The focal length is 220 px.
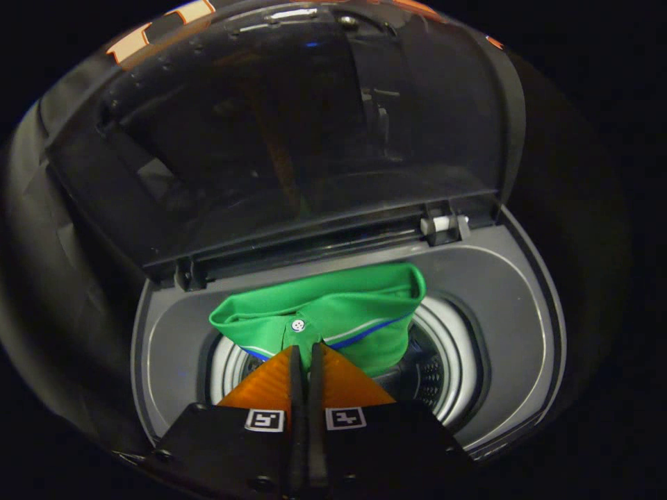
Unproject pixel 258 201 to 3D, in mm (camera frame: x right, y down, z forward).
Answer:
(-64, -49, 183)

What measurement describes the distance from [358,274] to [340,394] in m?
0.10

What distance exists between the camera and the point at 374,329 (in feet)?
0.48

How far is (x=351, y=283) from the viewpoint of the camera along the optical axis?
0.17 meters

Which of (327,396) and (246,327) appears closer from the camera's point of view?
(327,396)

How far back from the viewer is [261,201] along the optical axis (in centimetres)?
18.4

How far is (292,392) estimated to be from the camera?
0.265 ft

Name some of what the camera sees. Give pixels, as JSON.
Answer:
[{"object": "polo shirt", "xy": [335, 312]}, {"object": "drum", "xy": [446, 347]}, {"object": "dark see-through lid", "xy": [300, 125]}, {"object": "washing machine", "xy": [508, 292]}]

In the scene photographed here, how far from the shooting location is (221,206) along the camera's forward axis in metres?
0.18

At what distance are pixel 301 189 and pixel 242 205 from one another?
0.06 meters

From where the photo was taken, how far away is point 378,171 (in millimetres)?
178

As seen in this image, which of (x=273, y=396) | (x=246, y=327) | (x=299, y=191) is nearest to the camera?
(x=273, y=396)

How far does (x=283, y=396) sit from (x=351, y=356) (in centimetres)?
7.9

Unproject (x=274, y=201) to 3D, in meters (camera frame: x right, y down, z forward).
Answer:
(-0.050, -0.049, 0.185)

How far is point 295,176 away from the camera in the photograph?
0.17m

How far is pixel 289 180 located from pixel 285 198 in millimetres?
18

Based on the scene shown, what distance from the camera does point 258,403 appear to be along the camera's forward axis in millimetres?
69
